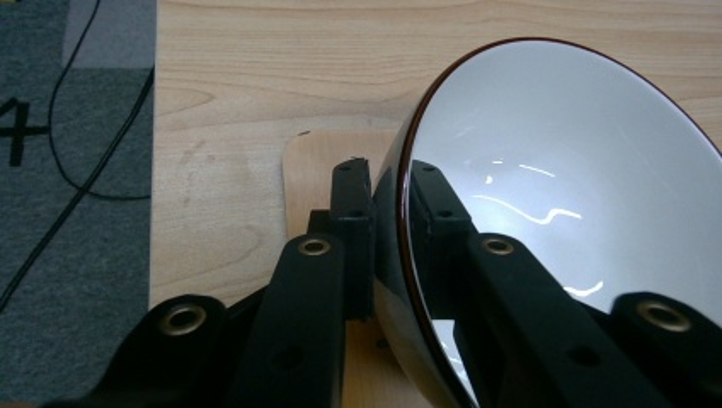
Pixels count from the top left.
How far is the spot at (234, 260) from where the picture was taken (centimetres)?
14.3 cm
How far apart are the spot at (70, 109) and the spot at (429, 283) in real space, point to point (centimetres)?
98.0 cm
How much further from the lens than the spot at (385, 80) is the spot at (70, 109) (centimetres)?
60.9 cm
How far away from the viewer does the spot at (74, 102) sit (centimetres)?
79.7 cm
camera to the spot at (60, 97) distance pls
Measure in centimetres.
79.5 cm
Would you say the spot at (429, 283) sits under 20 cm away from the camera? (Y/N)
Y
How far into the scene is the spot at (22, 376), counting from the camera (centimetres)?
65.0 cm
